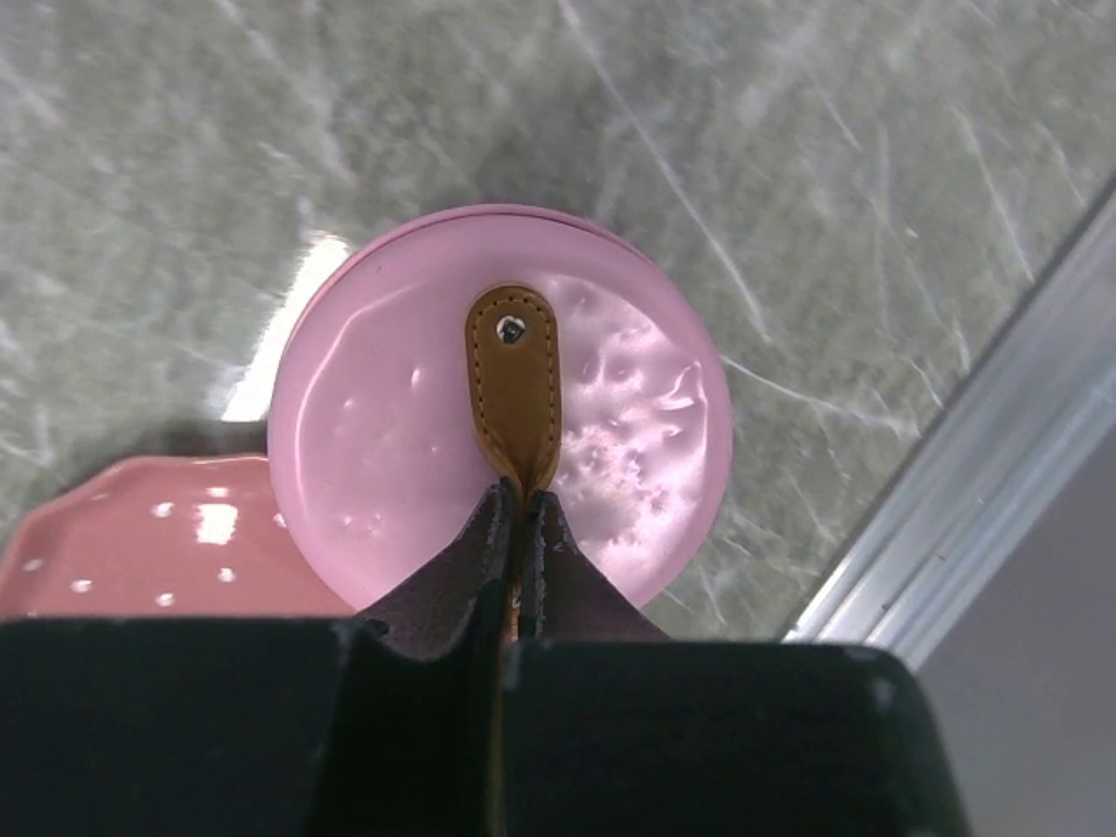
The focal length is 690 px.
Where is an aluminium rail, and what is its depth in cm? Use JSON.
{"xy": [977, 455], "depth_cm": 36.3}
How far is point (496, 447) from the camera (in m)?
0.15
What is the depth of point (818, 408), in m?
0.34
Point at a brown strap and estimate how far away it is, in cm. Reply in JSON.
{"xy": [513, 394], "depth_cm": 14.6}
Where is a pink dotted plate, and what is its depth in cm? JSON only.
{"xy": [140, 548], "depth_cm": 29.6}
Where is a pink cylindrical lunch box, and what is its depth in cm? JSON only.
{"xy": [401, 455], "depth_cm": 15.0}
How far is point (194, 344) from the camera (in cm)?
28.5
